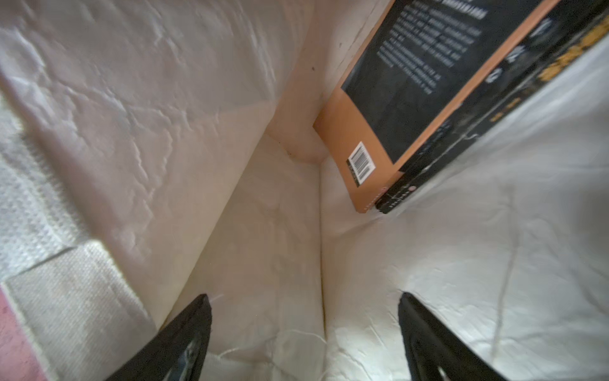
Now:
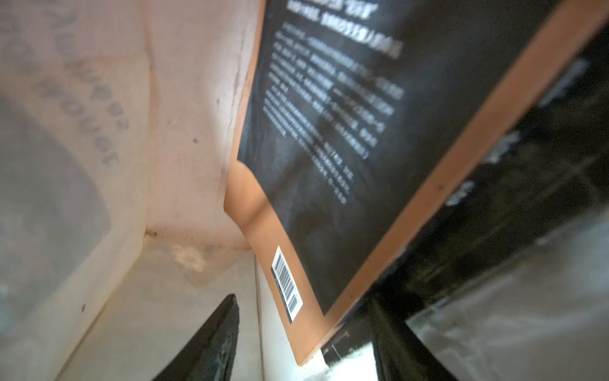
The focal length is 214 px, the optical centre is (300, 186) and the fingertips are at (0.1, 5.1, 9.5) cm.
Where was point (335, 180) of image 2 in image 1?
[427, 83]
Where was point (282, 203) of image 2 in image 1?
[374, 111]
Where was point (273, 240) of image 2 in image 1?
[355, 140]
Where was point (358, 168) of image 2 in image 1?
[445, 72]
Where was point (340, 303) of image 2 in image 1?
[410, 149]
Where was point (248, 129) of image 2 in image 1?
[358, 67]
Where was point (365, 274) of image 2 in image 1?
[433, 124]
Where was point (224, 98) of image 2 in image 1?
[345, 43]
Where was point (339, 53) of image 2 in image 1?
[449, 17]
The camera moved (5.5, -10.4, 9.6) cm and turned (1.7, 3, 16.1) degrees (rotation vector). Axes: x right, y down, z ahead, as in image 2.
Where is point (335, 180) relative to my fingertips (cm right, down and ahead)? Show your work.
Match in image 1: (427, 83)
Lens distortion: small, but non-square pixels can throw off triangulation
Depth ~ 9.3 cm
Right of the camera = (x - centre x) * depth / focal length = (335 - 300) * 9.3 / 214 = 1.5 cm
Down from the camera = (y - centre y) * depth / focal length = (180 - 186) * 9.3 / 214 = -0.3 cm
From the fingertips = (right, down, depth) - fingertips = (1.5, -0.3, 9.3) - (0.1, 5.1, 9.5) = (1.4, -5.4, -0.2) cm
Between the fingers? no
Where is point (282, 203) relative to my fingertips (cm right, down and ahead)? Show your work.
Match in image 1: (374, 111)
Lens distortion: small, but non-square pixels can throw off triangulation
Depth ~ 13.5 cm
Right of the camera = (x - centre x) * depth / focal length = (282 - 300) * 13.5 / 214 = -1.1 cm
Down from the camera = (y - centre y) * depth / focal length = (203 - 186) * 13.5 / 214 = 1.1 cm
From the fingertips = (right, down, depth) - fingertips = (-1.1, 1.1, 13.5) - (0.1, 5.1, 9.5) = (-1.2, -4.0, 4.0) cm
Between the fingers? no
